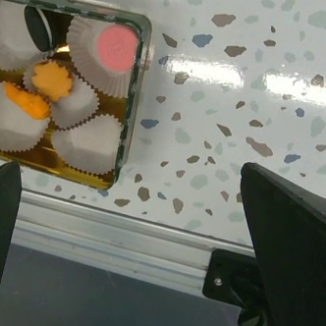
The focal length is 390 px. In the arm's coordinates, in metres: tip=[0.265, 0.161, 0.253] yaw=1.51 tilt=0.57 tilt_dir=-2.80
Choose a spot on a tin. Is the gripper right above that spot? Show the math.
Tin: pixel (126, 135)
Spot straight below the gripper: (194, 58)
Offset right in the image ~ -0.057 m
Offset up in the image ~ -0.069 m
Image right, in the arm's axes = (cos(yaw), sin(yaw)) = (cos(1.51), sin(1.51)) = (0.061, 0.998)
Image up, in the arm's axes = (-sin(yaw), cos(yaw)) = (-0.998, 0.061)
Move = offset right * image right + offset up * image up = -0.057 * (0.061, 0.998) + (-0.069) * (-0.998, 0.061) = (0.065, -0.061) m
Target = tip + move = (0.265, 0.161) + (0.065, -0.061) = (0.330, 0.100) m
Distance to move = sqrt(0.065**2 + (-0.061)**2) = 0.089 m
Lined up (within 0.02 m)? 0.089 >= 0.02, so no
